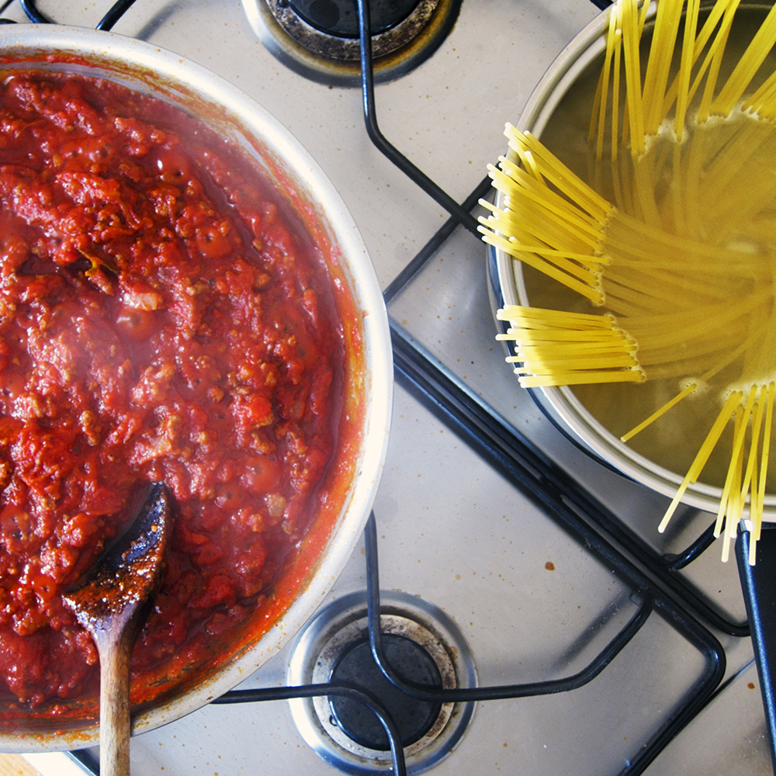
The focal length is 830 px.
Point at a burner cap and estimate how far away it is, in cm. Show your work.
Location: (386, 691)
Opposite edges: (367, 746), (404, 638)
Apparent size = sqrt((404 - 367)^2 + (746 - 638)^2) = 114 px
Real size ≈ 5.4 cm
Distance from the camera = focal length * real size / apparent size = 830 * 5.4 / 114 = 39.3 cm
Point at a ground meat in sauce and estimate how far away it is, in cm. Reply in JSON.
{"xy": [30, 381], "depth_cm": 35.0}
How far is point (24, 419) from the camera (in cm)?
34.9
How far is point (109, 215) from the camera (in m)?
0.35
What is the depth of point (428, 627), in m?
0.40
